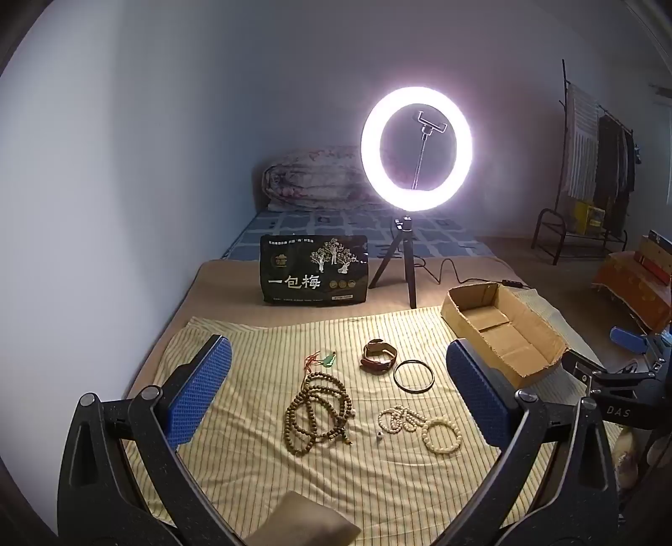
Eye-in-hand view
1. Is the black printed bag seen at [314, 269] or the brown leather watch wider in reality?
The black printed bag.
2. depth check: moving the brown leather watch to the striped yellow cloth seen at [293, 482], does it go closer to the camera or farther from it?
Closer.
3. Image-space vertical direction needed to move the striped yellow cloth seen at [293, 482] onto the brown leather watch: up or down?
Up.
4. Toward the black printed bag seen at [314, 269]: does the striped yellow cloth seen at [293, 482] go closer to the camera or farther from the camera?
Farther.
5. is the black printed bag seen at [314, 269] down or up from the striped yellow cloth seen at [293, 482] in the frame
Up.
